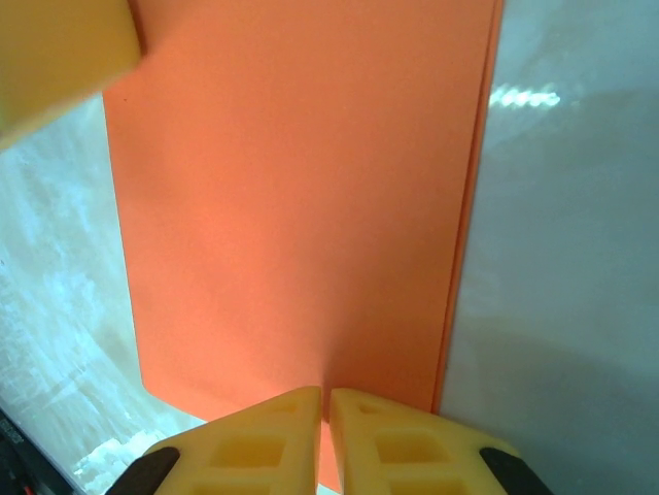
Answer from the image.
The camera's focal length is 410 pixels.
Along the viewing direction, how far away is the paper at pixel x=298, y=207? 3.1 inches.
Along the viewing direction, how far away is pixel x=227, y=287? 4.0 inches.
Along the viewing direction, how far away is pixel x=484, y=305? 2.5 inches.
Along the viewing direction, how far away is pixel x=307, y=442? 2.6 inches.
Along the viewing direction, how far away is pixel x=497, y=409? 2.7 inches.
